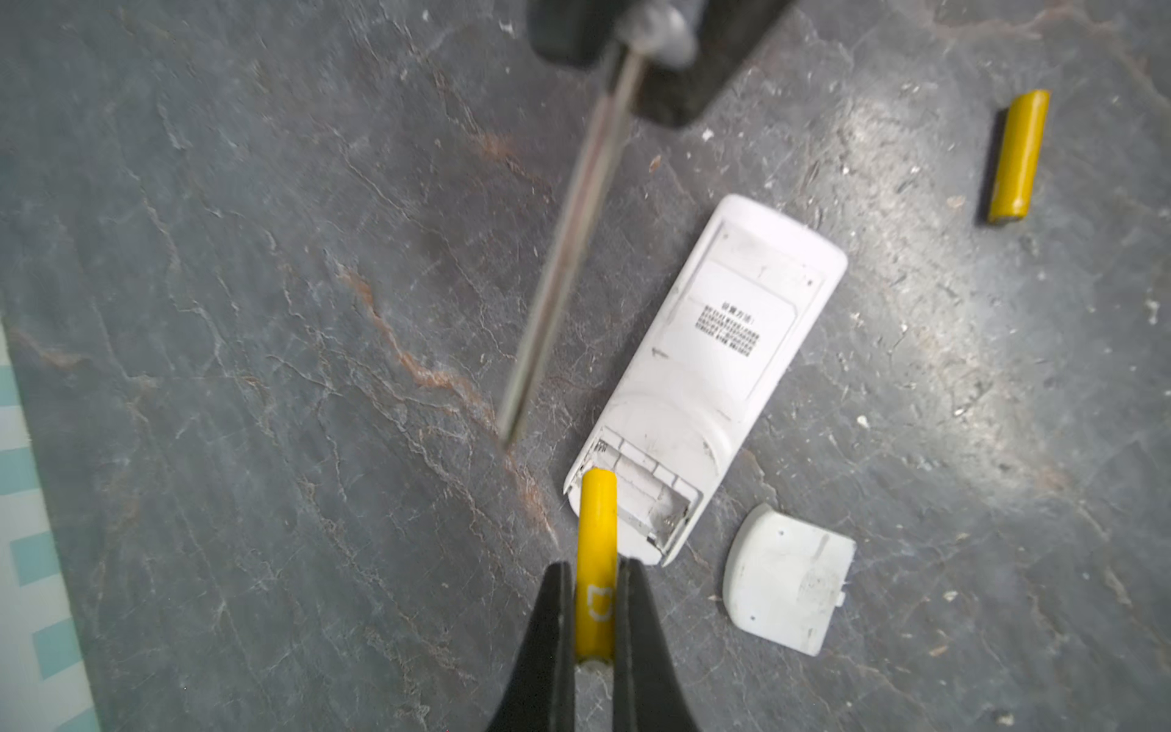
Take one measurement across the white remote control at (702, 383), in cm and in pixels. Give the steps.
Real span ≈ 5.5 cm
Endpoints: (639, 347), (758, 416)
Apparent span = sqrt((758 - 639)^2 + (416 - 347)^2) = 138 px
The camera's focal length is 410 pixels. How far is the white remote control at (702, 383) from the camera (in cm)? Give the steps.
Distance = focal length * real span / apparent span = 410 * 5.5 / 138 = 16.3 cm
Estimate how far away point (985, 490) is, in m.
0.161
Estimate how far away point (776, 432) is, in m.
0.179
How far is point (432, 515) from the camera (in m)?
0.213
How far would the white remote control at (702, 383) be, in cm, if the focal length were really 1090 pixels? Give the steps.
Distance = focal length * real span / apparent span = 1090 * 5.5 / 138 = 43.4 cm
